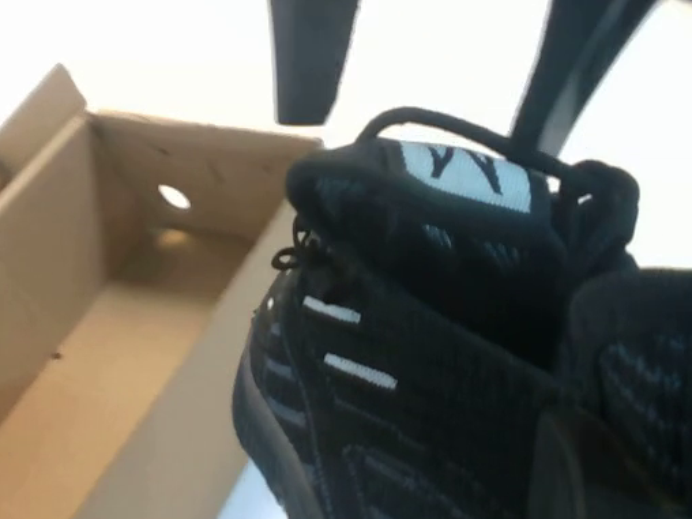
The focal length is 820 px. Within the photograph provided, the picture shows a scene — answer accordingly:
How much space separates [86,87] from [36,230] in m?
0.348

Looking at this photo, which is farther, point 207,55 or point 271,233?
point 207,55

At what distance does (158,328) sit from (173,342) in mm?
21

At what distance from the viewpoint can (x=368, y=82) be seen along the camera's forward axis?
782mm

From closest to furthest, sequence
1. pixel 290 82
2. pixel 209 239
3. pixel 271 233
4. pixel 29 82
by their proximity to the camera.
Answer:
pixel 290 82 → pixel 271 233 → pixel 209 239 → pixel 29 82

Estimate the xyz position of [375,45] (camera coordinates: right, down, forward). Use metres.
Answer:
(0.028, -0.207, 0.816)

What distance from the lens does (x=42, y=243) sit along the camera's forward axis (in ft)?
2.022

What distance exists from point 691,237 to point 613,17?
0.434m

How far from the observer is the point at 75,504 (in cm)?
55.4

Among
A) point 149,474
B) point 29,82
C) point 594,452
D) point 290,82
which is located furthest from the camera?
point 29,82

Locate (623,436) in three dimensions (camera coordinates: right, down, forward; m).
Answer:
(0.035, 0.022, 0.106)

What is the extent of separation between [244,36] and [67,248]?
35.8cm

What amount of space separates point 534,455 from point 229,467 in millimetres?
427

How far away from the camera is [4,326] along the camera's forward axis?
1.965 ft

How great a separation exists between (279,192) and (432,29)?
0.301 m

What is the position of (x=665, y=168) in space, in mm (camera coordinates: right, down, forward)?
(231, -66, 619)

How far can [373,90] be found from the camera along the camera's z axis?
77.3cm

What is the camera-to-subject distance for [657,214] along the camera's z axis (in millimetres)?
594

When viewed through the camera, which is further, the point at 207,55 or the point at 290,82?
the point at 207,55

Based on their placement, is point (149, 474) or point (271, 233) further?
point (271, 233)

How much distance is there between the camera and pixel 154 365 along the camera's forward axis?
0.617 meters

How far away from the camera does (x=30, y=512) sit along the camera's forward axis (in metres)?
0.560

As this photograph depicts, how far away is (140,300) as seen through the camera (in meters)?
0.666
